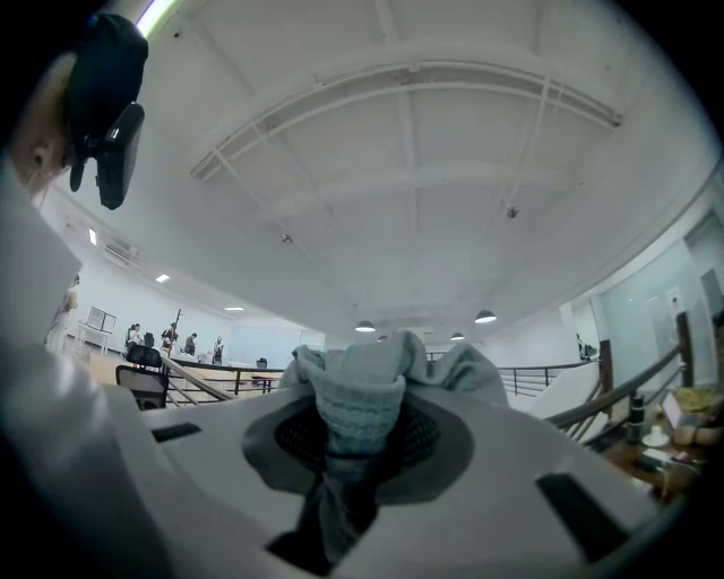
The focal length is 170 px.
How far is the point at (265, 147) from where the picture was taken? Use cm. 161 centimetres from the camera.
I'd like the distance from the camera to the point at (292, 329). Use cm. Roughly 576 centimetres.
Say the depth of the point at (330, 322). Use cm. Roughly 509 centimetres from the viewpoint.
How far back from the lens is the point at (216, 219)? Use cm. I'd estimate 207 centimetres.
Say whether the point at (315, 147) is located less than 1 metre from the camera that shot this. Nope
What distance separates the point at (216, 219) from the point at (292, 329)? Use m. Straight line: 4.43 metres.
